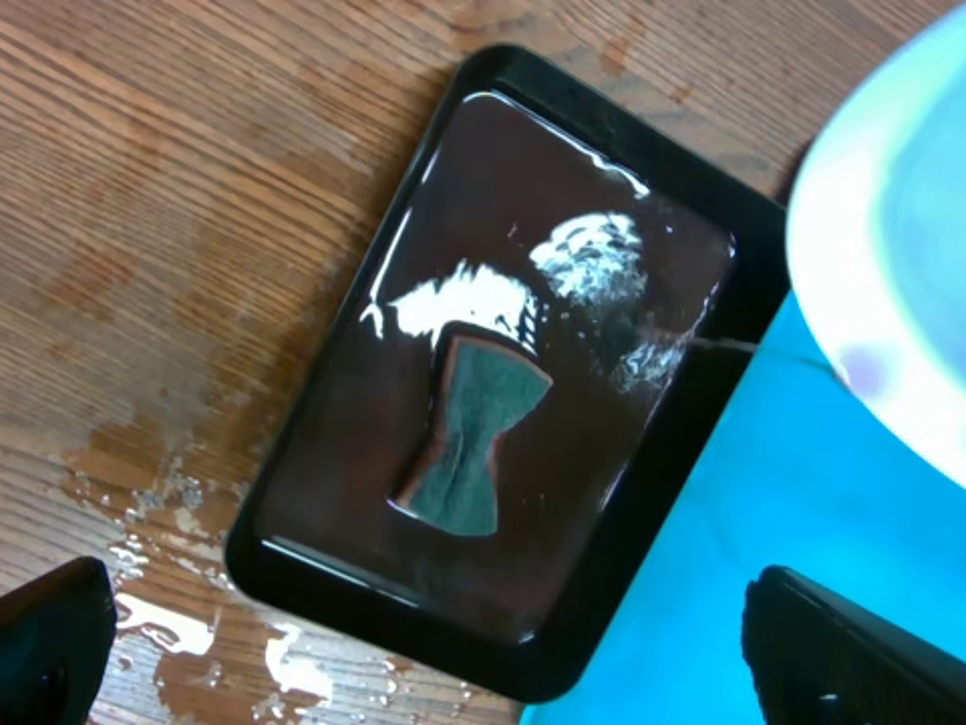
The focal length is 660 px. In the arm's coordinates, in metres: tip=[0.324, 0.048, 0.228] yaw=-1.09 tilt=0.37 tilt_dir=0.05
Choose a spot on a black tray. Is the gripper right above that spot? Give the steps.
Black tray: at (530, 671)
Where the gripper would land: (353, 375)
Gap right in the image: about 0.089 m
Gap up in the image: about -0.156 m
Image right, in the arm's axes = (cos(yaw), sin(yaw)) = (cos(-1.09), sin(-1.09)) = (0.462, -0.887)
Image up, in the arm's axes = (-sin(yaw), cos(yaw)) = (0.887, 0.462)
Move = gap right * image right + gap up * image up = 0.089 * (0.462, -0.887) + (-0.156) * (0.887, 0.462) = (-0.097, -0.151) m
New position = tip + move = (0.324, 0.048) + (-0.097, -0.151) = (0.227, -0.103) m
Length of the move = sqrt((-0.097)^2 + (-0.151)^2) = 0.179 m
Lined up (within 0.02 m)? 0.179 >= 0.02, so no
